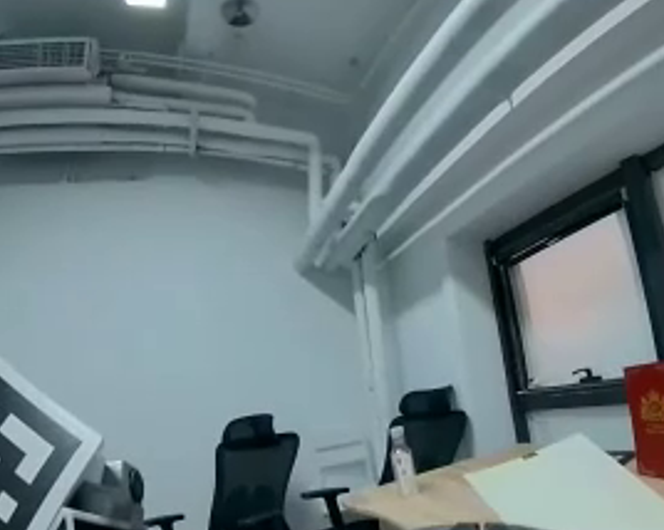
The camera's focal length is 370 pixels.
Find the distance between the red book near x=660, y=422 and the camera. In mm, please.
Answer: About 530 mm.
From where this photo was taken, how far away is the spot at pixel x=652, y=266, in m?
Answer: Roughly 1.002 m.
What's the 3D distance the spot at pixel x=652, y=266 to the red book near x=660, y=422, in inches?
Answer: Somewhere around 29.1 in.
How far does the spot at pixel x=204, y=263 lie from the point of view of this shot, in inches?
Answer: I'd say 105.7 in.
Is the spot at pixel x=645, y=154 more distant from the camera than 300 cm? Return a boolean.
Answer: False
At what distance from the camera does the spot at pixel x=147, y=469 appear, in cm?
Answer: Somewhere near 211.5 cm.
